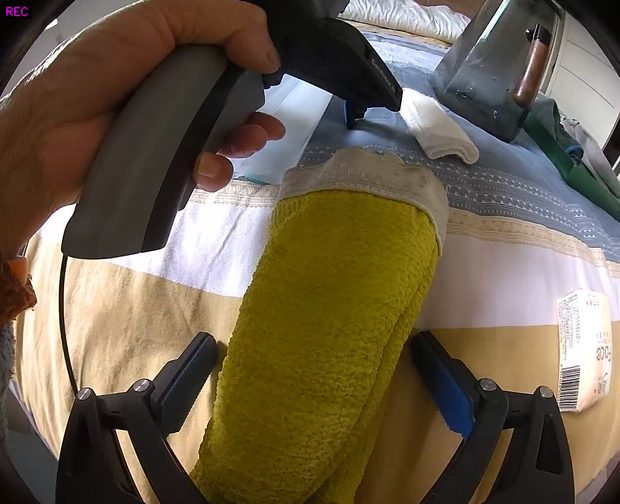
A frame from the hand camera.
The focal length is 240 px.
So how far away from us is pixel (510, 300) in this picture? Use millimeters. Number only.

93

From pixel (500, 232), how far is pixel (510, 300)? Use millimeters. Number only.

45

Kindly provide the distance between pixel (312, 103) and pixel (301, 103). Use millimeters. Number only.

10

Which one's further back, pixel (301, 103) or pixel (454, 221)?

pixel (301, 103)

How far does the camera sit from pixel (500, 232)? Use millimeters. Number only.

114

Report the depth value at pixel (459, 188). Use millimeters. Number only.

133

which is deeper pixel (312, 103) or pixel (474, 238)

pixel (312, 103)

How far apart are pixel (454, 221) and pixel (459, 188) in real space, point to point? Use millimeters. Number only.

31

